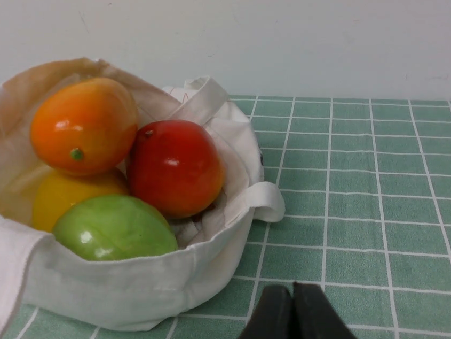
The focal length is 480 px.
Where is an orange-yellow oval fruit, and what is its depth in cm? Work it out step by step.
Pixel: (84, 125)
Edge pixels: (33, 147), (137, 111)
Size in the image = sqrt((137 - 33)**2 + (147 - 111)**2) = 110 px
Physical size ~ 7.4 cm
Distance from the camera = focal length * physical size / size in the image = 480 * 7.4 / 110 = 32.3 cm
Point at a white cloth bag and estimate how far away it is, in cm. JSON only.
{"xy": [8, 266], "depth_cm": 21.4}
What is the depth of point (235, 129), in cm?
42.3
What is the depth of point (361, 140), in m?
0.538
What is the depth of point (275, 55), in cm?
61.4
